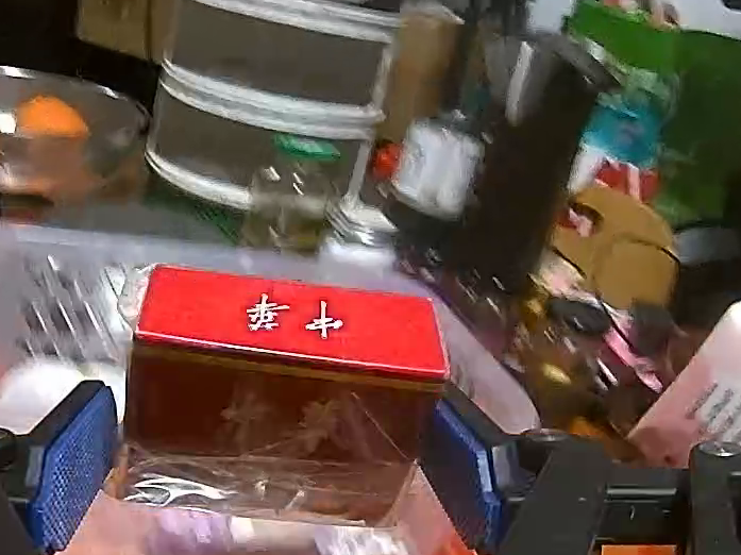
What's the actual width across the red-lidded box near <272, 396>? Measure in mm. Maybe 52 millimeters.
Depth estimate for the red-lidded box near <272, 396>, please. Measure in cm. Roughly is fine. Depth: 13 centimeters.
